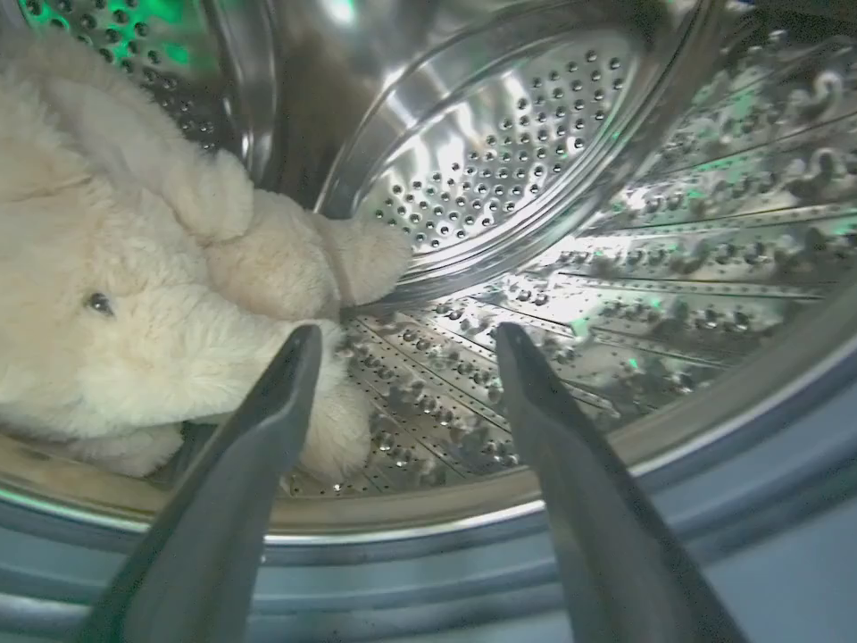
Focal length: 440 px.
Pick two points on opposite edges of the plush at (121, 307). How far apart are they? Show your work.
Actual size ≈ 13.4 cm
Edge pixels: (45, 438), (210, 155)
Size in the image = √((210 − 45)² + (438 − 155)²) = 328 px
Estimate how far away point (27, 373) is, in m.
0.150
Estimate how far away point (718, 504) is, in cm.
12.8
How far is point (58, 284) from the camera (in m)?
0.152
